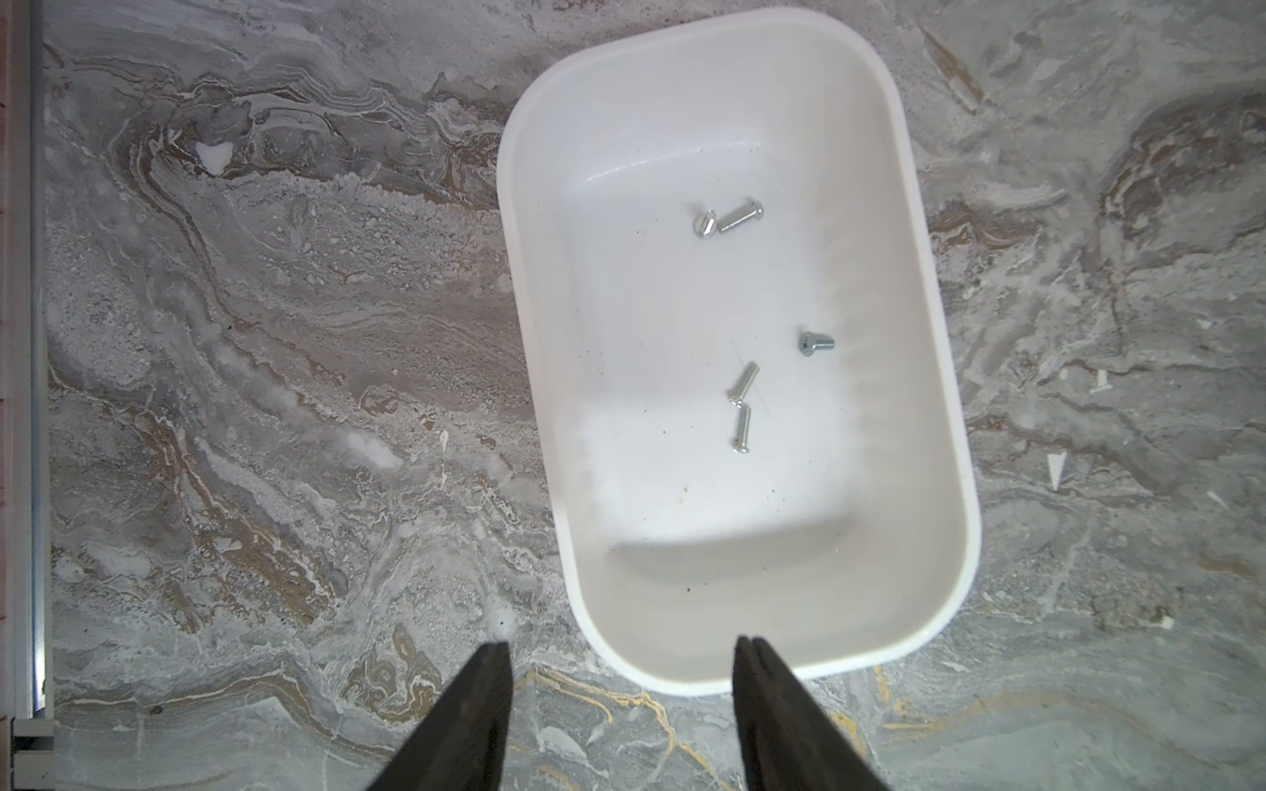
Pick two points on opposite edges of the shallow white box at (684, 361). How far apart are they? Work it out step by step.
True size ≈ 15.8 cm
Edges: (532, 389), (942, 315)
Size in pixels = √((942 - 532)² + (389 - 315)²) = 417 px
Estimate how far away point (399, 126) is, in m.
0.24
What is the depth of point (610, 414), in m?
0.23
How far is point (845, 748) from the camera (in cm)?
6.4
